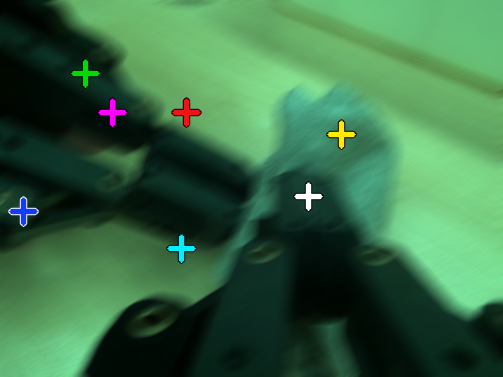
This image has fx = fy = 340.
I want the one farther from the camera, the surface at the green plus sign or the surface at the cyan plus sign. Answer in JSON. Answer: {"value": "surface at the cyan plus sign"}
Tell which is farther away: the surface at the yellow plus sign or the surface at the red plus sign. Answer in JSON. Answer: {"value": "surface at the red plus sign"}
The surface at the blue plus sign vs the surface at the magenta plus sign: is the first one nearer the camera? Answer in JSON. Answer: {"value": true}
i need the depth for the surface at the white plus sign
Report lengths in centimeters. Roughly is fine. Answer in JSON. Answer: {"value_cm": 8}
